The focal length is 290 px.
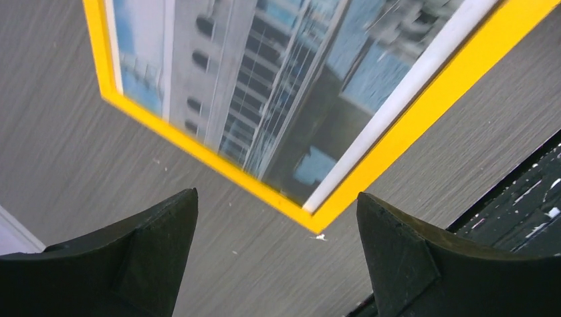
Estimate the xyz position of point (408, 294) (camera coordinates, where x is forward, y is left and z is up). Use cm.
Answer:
(8.7, -3.9, -4.2)

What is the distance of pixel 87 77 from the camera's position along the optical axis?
0.396 metres

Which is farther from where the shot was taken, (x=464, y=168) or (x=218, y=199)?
(x=218, y=199)

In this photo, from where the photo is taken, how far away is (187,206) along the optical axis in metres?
0.133

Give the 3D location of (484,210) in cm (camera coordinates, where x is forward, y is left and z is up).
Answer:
(33.4, -23.9, -6.1)

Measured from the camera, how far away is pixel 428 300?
2.98 inches

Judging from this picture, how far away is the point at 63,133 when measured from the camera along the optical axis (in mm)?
417

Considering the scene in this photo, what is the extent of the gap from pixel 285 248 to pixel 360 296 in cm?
11.6

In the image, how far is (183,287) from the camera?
1.391ft

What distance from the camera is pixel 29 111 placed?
1.381 feet

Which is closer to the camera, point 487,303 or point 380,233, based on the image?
point 487,303

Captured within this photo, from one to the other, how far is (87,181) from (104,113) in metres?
0.108

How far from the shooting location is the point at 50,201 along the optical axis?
441 millimetres

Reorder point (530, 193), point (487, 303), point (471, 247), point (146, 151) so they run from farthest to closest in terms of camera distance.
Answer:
point (146, 151), point (530, 193), point (471, 247), point (487, 303)

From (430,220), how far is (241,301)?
0.278 m

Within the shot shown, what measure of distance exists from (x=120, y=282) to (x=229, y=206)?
315 mm

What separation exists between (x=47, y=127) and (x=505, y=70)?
59.8cm

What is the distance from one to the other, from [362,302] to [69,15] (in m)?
0.549

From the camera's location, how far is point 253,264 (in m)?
0.398

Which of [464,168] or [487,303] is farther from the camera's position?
[464,168]

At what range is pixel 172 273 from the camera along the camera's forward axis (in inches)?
4.54

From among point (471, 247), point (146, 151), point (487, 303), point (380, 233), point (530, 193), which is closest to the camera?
point (487, 303)

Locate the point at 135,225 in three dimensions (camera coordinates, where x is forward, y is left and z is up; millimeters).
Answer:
(92, 47, -22)
